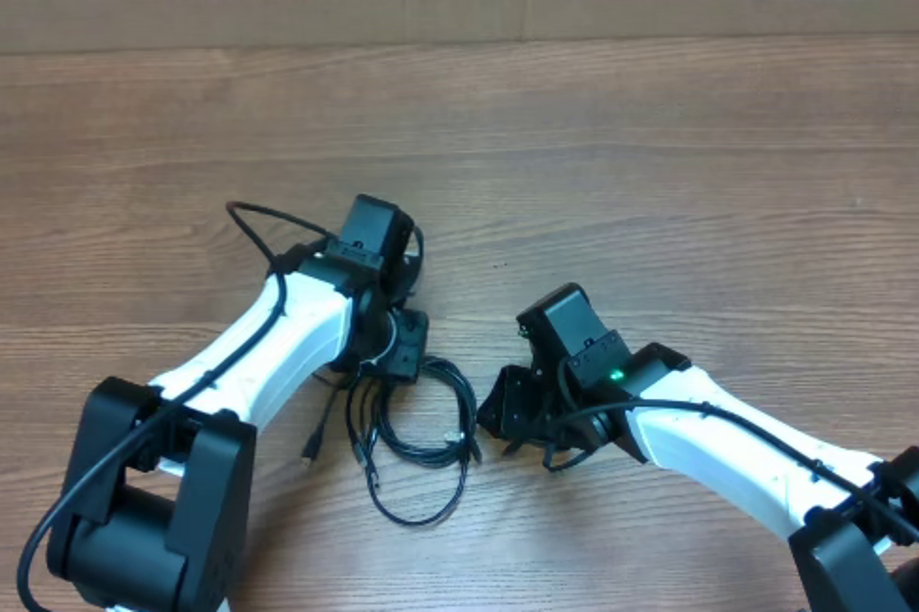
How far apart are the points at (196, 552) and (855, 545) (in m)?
0.343
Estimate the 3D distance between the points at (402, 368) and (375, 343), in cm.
5.5
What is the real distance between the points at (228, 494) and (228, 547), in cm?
4.7
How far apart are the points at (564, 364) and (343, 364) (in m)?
0.225
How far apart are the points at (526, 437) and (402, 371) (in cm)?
13.1
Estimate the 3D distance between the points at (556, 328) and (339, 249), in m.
0.190
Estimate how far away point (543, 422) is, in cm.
77.1
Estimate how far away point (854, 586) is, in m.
0.435
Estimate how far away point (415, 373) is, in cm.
80.5
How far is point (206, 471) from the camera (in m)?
0.458
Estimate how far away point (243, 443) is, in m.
0.460
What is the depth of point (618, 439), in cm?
64.8
